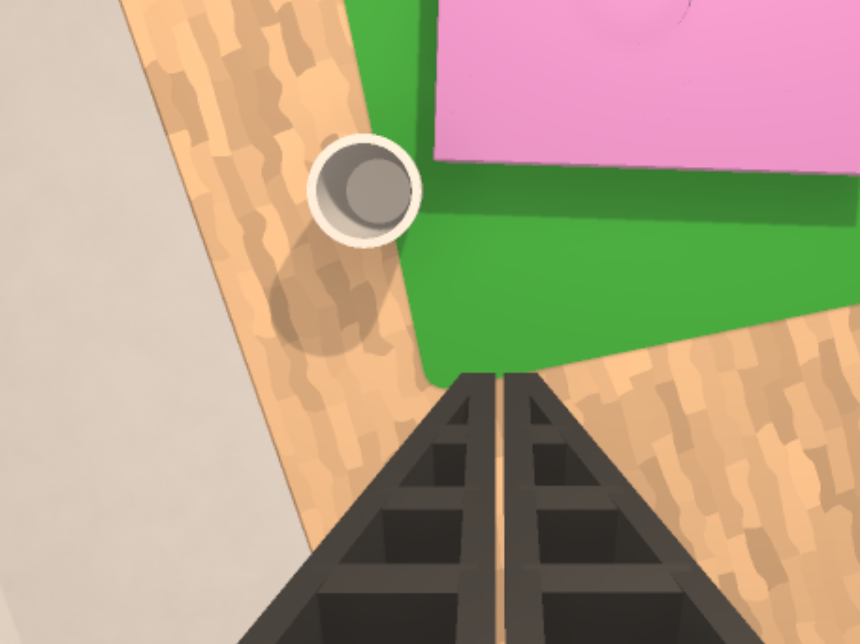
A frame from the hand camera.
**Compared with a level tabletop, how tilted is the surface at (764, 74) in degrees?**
0°

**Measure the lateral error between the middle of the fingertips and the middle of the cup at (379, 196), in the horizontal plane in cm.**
6 cm

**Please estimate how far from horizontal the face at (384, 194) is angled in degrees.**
0°

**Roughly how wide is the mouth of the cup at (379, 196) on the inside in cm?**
4 cm

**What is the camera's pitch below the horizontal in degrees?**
81°

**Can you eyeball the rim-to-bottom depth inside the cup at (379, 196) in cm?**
5 cm

